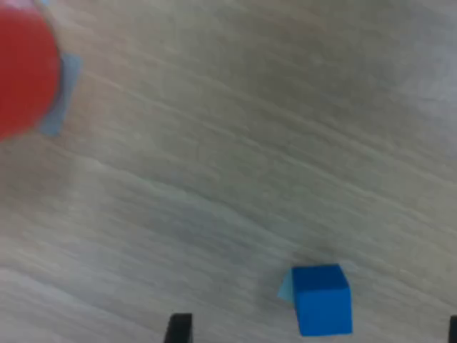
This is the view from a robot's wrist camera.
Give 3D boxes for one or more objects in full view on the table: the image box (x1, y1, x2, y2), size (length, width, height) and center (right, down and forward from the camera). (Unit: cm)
- blue cube: [292, 264, 352, 337]; [2.7, 2.6, 2.5]; [4.7, 6.5, 22.7] cm

